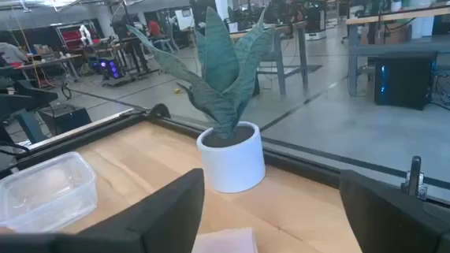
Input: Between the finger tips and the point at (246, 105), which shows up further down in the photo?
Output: the finger tips
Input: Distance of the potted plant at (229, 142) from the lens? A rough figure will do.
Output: roughly 15 in
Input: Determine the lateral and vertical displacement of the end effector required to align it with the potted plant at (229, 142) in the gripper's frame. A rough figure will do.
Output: 2 in to the left, 3 in down
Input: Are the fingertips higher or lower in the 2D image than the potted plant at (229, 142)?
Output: lower
